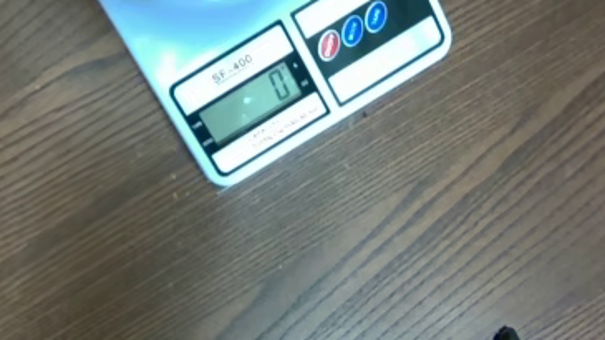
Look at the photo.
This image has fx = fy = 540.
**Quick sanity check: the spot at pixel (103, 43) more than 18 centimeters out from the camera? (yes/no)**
yes

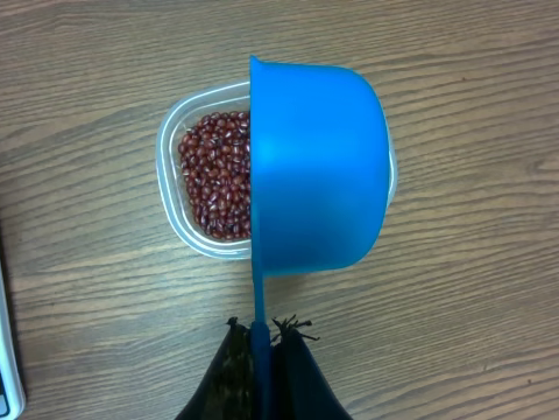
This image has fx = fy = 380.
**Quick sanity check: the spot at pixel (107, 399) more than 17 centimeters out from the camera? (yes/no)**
yes

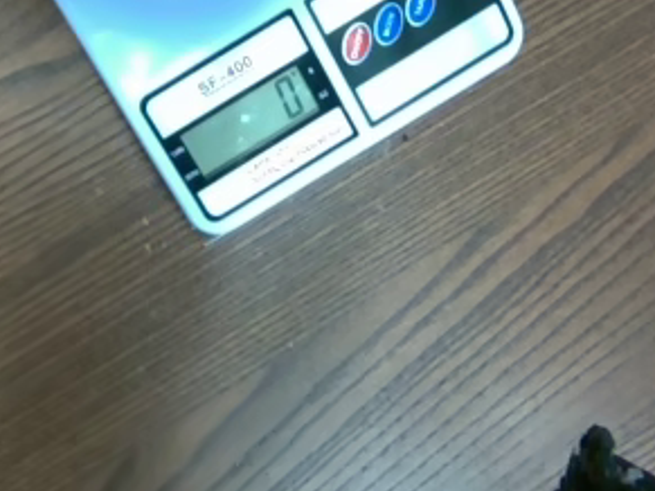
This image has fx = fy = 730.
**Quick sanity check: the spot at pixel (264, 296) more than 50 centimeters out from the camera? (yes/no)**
no

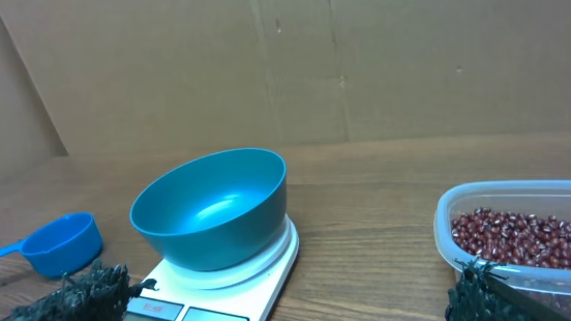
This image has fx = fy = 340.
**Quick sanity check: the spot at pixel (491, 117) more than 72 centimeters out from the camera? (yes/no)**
no

